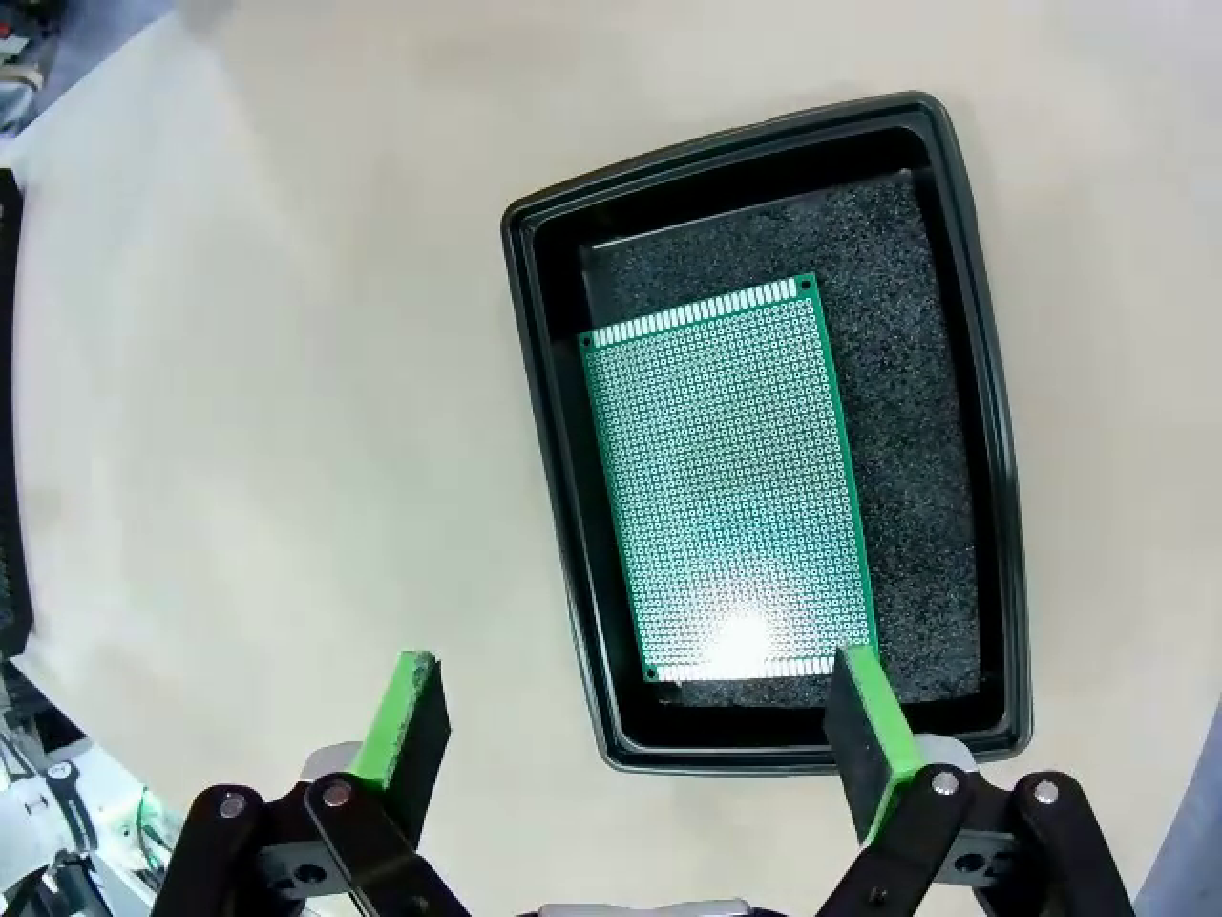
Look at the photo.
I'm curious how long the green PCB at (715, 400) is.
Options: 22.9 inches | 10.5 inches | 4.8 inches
4.8 inches
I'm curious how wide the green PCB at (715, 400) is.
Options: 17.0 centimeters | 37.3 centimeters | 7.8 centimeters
7.8 centimeters
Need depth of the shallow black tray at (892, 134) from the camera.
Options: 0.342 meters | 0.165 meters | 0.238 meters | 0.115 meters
0.165 meters
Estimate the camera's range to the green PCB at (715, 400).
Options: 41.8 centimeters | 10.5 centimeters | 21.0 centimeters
21.0 centimeters
